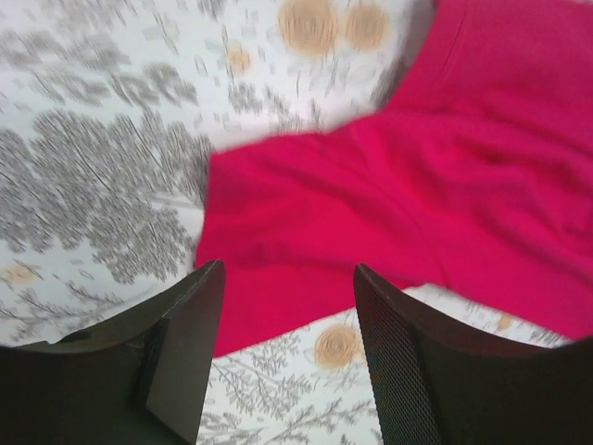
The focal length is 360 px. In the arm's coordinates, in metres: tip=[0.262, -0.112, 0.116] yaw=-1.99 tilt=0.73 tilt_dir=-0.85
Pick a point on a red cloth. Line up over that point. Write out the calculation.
Red cloth: at (458, 189)
Going straight down, the gripper lands at: (234, 220)
Gap right in the picture: about 0.164 m
Gap up in the picture: about 0.017 m
Picture right, in the arm's axes = (cos(yaw), sin(yaw)) = (cos(-1.99), sin(-1.99)) = (-0.407, -0.913)
Picture up, in the arm's axes = (-sin(yaw), cos(yaw)) = (0.913, -0.407)
Move = gap right * picture right + gap up * picture up = 0.164 * (-0.407, -0.913) + 0.017 * (0.913, -0.407) = (-0.051, -0.157) m
Target = tip + move = (0.262, -0.112) + (-0.051, -0.157) = (0.211, -0.269) m
Length of the move = sqrt((-0.051)^2 + (-0.157)^2) = 0.165 m
Already lined up (within 0.02 m)? 0.165 >= 0.02, so no
